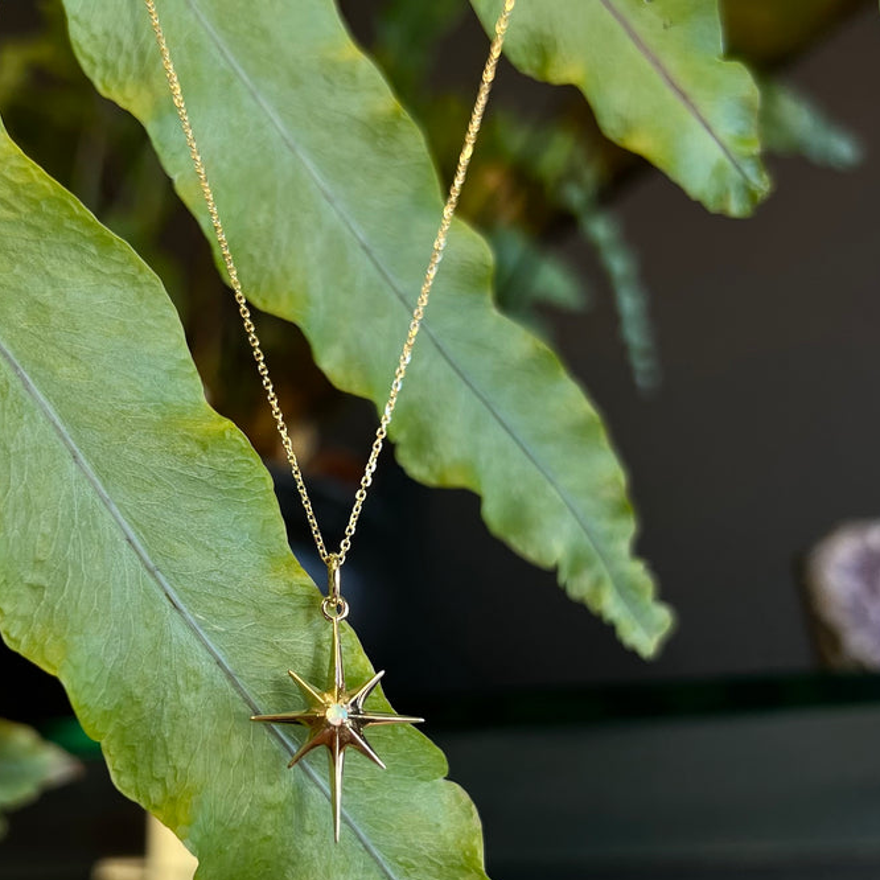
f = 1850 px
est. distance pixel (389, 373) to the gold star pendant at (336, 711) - 5.3 cm
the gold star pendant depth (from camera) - 20.1 cm
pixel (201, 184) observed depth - 22.3 cm
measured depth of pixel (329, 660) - 20.6 cm
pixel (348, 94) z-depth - 22.8 cm
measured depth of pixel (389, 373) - 23.4 cm
